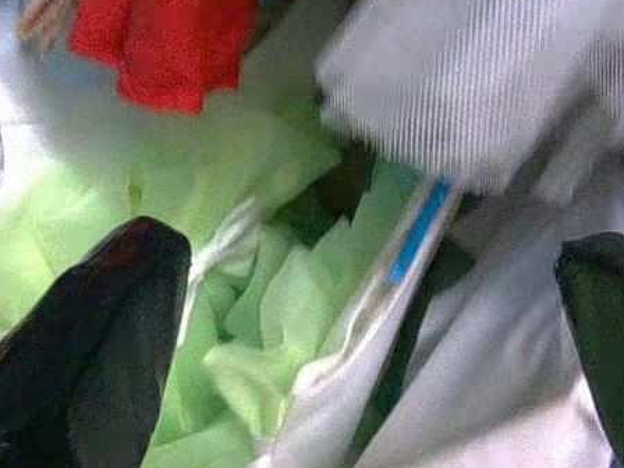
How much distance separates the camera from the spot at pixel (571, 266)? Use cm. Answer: 9.6
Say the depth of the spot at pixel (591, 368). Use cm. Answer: 9.2
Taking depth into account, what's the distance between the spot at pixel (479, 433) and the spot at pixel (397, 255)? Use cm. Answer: 8.4
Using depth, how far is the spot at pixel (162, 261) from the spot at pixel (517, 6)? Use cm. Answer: 8.4
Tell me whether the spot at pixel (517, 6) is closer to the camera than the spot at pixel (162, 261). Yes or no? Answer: no
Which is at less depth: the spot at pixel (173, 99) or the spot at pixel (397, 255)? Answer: spot at pixel (173, 99)
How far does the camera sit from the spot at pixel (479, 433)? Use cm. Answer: 19.3
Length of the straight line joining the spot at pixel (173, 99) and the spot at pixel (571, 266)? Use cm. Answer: 13.1
